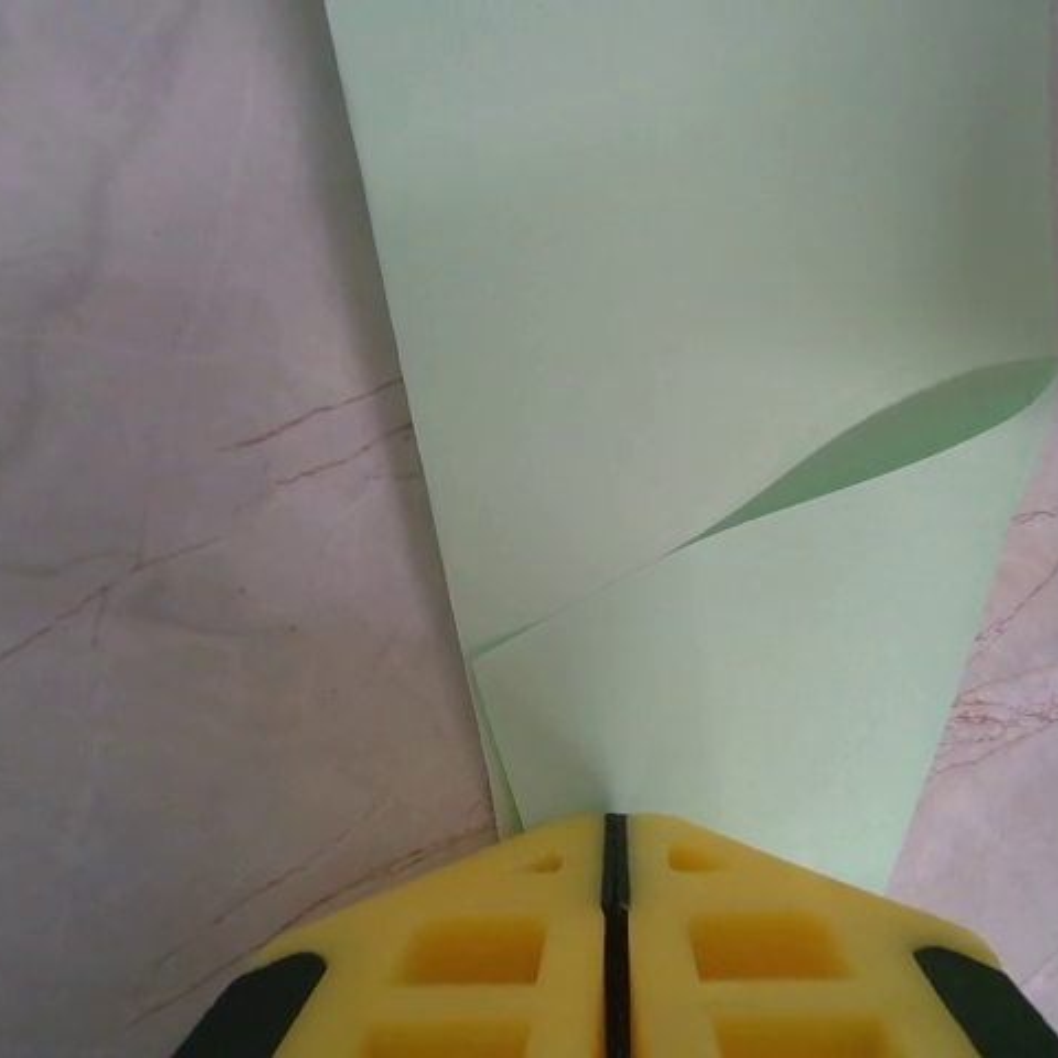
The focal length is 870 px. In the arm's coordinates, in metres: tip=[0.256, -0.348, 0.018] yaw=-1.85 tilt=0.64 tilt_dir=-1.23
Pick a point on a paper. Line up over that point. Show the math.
Paper: pixel (719, 270)
Where the gripper would land: (604, 851)
Error right in the picture ≈ 0.013 m
Error up in the picture ≈ 0.062 m
Picture right, in the arm's axes = (cos(yaw), sin(yaw)) = (cos(-1.85), sin(-1.85)) = (-0.276, -0.961)
Picture up, in the arm's axes = (-sin(yaw), cos(yaw)) = (0.961, -0.276)
Move = error right × picture right + error up × picture up = 0.013 × (-0.276, -0.961) + 0.062 × (0.961, -0.276) = (0.056, -0.030) m
Goal = tip + move = (0.256, -0.348) + (0.056, -0.030) = (0.312, -0.378) m
Distance to move = √(0.056² + (-0.030)²) = 0.064 m
Lined up to begin with (within 0.02 m)? 0.064 ≥ 0.02, so no
